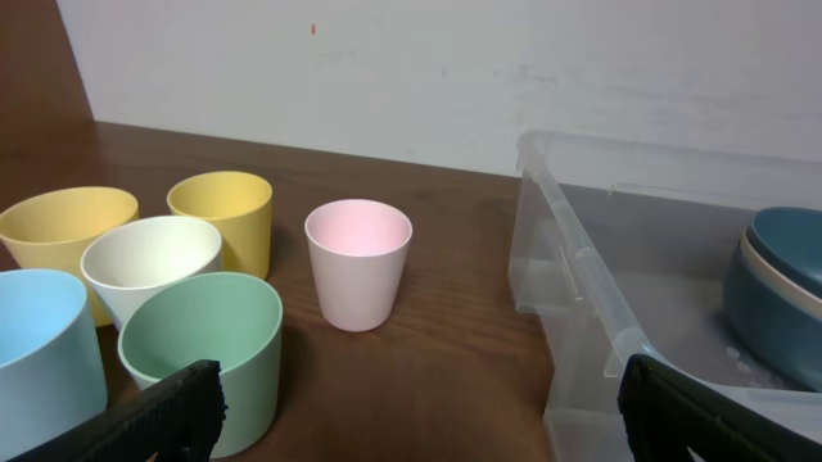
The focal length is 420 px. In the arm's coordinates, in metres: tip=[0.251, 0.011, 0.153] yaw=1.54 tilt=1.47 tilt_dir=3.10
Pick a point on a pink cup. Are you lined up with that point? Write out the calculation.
Pink cup: pixel (357, 230)
Spot straight below the gripper: below the image
Gap right in the image ~ -0.033 m
Gap up in the image ~ 0.228 m
Image right, in the arm's axes = (cos(yaw), sin(yaw)) = (cos(1.54), sin(1.54)) = (0.031, 1.000)
Image up, in the arm's axes = (-sin(yaw), cos(yaw)) = (-1.000, 0.031)
Move = gap right * image right + gap up * image up = -0.033 * (0.031, 1.000) + 0.228 * (-1.000, 0.031) = (-0.229, -0.026) m
Target = tip + move = (0.251, 0.011) + (-0.229, -0.026) = (0.022, -0.015) m
Length of the move = sqrt((-0.229)**2 + (-0.026)**2) = 0.230 m
Lined up (within 0.02 m)? 0.230 >= 0.02, so no
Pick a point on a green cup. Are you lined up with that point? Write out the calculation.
Green cup: pixel (209, 318)
Spot straight below the gripper: below the image
Gap right in the image ~ -0.111 m
Gap up in the image ~ 0.125 m
Image right, in the arm's axes = (cos(yaw), sin(yaw)) = (cos(1.54), sin(1.54)) = (0.031, 1.000)
Image up, in the arm's axes = (-sin(yaw), cos(yaw)) = (-1.000, 0.031)
Move = gap right * image right + gap up * image up = -0.111 * (0.031, 1.000) + 0.125 * (-1.000, 0.031) = (-0.128, -0.107) m
Target = tip + move = (0.251, 0.011) + (-0.128, -0.107) = (0.123, -0.096) m
Length of the move = sqrt((-0.128)**2 + (-0.107)**2) = 0.167 m
Lined up (within 0.02 m)? 0.167 >= 0.02, so no
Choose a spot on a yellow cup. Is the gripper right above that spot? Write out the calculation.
Yellow cup: pixel (58, 220)
Spot straight below the gripper: below the image
Gap right in the image ~ -0.252 m
Gap up in the image ~ 0.201 m
Image right, in the arm's axes = (cos(yaw), sin(yaw)) = (cos(1.54), sin(1.54)) = (0.031, 1.000)
Image up, in the arm's axes = (-sin(yaw), cos(yaw)) = (-1.000, 0.031)
Move = gap right * image right + gap up * image up = -0.252 * (0.031, 1.000) + 0.201 * (-1.000, 0.031) = (-0.209, -0.246) m
Target = tip + move = (0.251, 0.011) + (-0.209, -0.246) = (0.042, -0.235) m
Length of the move = sqrt((-0.209)**2 + (-0.246)**2) = 0.323 m
Lined up (within 0.02 m)? 0.323 >= 0.02, so no
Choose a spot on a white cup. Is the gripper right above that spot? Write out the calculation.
White cup: pixel (161, 249)
Spot straight below the gripper: below the image
Gap right in the image ~ -0.166 m
Gap up in the image ~ 0.178 m
Image right, in the arm's axes = (cos(yaw), sin(yaw)) = (cos(1.54), sin(1.54)) = (0.031, 1.000)
Image up, in the arm's axes = (-sin(yaw), cos(yaw)) = (-1.000, 0.031)
Move = gap right * image right + gap up * image up = -0.166 * (0.031, 1.000) + 0.178 * (-1.000, 0.031) = (-0.183, -0.160) m
Target = tip + move = (0.251, 0.011) + (-0.183, -0.160) = (0.068, -0.149) m
Length of the move = sqrt((-0.183)**2 + (-0.160)**2) = 0.243 m
Lined up (within 0.02 m)? 0.243 >= 0.02, so no
